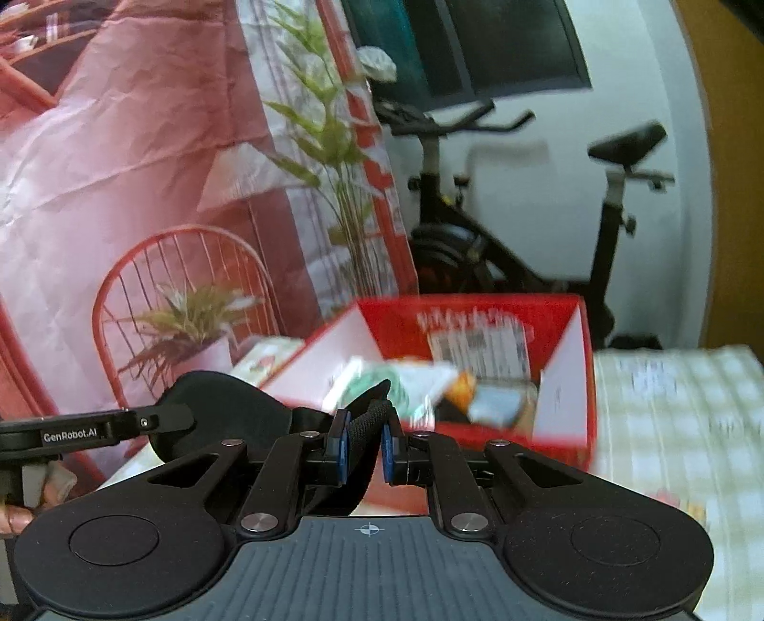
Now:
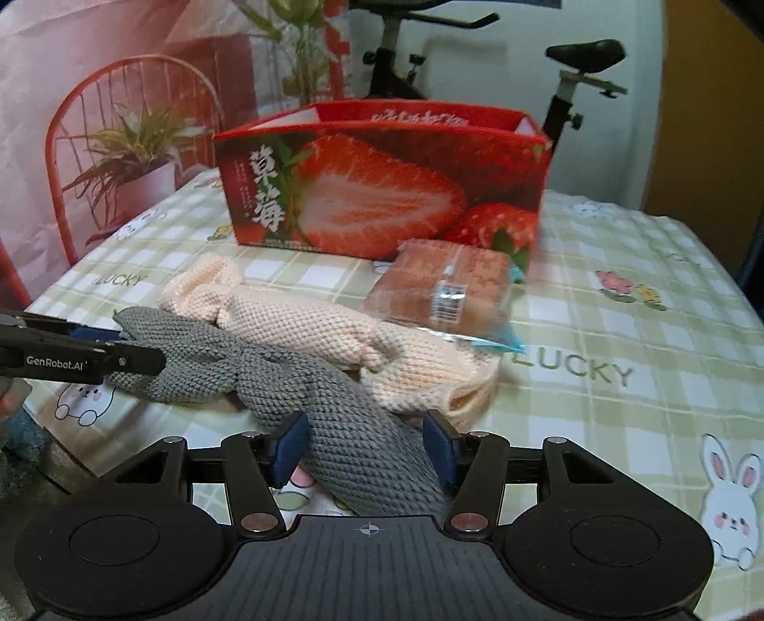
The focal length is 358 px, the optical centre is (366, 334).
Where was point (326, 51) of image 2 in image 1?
[368, 188]
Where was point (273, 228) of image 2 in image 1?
hidden
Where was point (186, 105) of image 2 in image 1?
[231, 277]
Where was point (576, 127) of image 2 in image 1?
[630, 232]
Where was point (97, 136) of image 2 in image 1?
[144, 318]
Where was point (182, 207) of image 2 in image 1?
hidden
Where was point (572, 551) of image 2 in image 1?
on the gripper
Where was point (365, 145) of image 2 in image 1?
hidden
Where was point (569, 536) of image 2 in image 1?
on the gripper
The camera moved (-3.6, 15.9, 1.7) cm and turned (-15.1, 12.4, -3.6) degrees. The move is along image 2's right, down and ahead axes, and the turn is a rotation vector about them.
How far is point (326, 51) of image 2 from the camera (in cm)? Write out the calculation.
Match in image 1: (368, 188)
Lens distortion: too large to triangulate
Estimated depth: about 77.9 cm
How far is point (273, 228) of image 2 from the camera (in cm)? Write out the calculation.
Match in image 1: hidden, so can't triangulate
Estimated depth: about 34.1 cm
